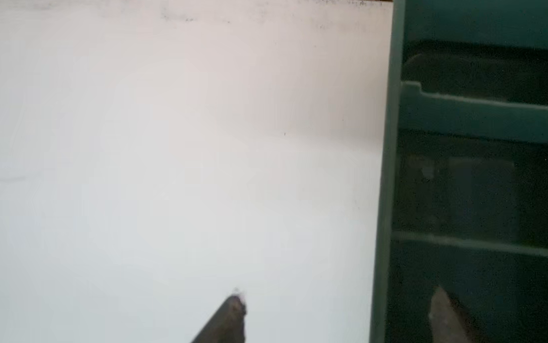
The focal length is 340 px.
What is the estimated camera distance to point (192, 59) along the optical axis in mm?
251

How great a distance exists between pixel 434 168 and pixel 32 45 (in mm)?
302

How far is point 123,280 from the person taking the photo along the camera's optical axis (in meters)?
0.238

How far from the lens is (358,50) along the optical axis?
0.732 feet

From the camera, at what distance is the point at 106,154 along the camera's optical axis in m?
0.253

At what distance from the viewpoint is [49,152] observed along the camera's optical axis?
0.262 meters

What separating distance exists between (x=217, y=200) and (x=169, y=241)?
3.6cm

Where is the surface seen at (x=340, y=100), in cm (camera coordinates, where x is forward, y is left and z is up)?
(22.1, -4.7, 4.5)

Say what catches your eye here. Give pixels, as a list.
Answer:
- dark green divided plastic tray (388, 143)

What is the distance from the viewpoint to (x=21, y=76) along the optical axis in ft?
0.907

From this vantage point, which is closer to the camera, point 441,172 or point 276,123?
point 441,172

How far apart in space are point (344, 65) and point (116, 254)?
186 millimetres

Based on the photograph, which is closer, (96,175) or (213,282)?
(213,282)

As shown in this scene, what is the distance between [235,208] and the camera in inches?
8.98

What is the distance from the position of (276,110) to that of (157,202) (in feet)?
0.311

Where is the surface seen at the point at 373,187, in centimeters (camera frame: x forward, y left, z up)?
(20.9, -6.5, -0.9)

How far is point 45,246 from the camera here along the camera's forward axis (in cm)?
25.2

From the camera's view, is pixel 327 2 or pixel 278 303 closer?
pixel 278 303
